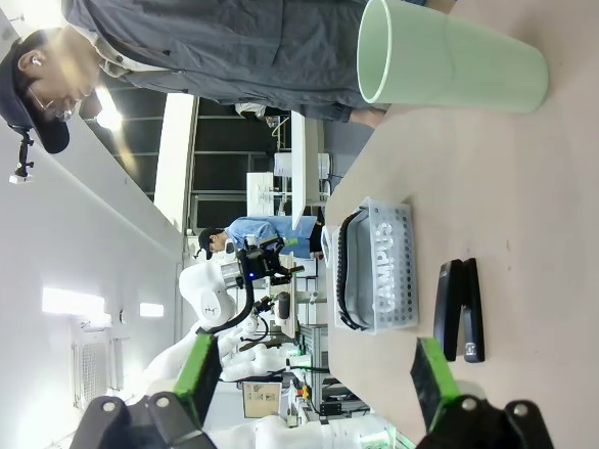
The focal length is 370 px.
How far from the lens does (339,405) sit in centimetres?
223.5

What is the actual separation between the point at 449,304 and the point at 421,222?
0.630ft

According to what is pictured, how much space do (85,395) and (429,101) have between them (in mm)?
3086

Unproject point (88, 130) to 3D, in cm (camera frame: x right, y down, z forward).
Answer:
(-191.0, -86.2, 289.1)

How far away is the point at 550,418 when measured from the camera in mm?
234

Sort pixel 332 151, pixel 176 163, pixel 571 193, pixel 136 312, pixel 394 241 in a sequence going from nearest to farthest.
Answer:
pixel 571 193 → pixel 394 241 → pixel 136 312 → pixel 332 151 → pixel 176 163

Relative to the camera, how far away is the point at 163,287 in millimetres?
4714

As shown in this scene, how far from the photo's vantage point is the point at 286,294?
243.9 cm

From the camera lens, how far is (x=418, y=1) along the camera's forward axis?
20.28 inches

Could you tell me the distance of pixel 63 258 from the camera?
7.914 feet

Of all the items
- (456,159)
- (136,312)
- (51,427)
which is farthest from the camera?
(136,312)

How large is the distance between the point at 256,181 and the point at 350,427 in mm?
4052

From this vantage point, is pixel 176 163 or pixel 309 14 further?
pixel 176 163

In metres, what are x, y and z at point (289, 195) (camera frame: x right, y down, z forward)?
(-0.125, -0.371, 4.763)

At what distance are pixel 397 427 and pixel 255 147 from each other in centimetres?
559.7

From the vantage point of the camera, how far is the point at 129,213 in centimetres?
379.4

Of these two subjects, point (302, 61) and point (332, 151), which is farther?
point (332, 151)

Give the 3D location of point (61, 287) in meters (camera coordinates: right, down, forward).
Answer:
(-1.768, 0.466, 2.320)

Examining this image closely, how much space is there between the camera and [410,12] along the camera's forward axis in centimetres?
23.1

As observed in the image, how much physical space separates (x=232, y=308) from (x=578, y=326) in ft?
2.788

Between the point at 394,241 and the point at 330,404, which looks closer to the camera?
the point at 394,241

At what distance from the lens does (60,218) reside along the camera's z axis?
2.417m

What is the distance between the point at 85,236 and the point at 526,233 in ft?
10.541
